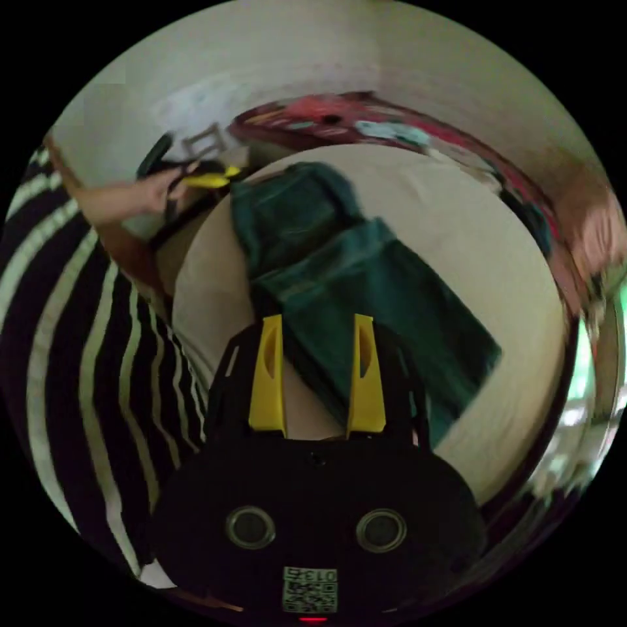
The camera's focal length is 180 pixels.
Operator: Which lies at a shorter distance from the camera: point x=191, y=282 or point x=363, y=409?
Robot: Point x=363, y=409.
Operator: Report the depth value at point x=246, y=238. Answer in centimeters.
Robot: Roughly 33.2 cm.
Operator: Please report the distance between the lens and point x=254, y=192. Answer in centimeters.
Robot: Roughly 37.3 cm.
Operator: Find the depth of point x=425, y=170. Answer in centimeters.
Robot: Roughly 40.0 cm.
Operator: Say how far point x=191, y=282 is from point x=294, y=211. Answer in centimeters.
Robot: Roughly 25.9 cm.
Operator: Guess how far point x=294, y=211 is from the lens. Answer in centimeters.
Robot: Roughly 33.8 cm.
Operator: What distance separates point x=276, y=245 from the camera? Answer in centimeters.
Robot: Roughly 32.0 cm.
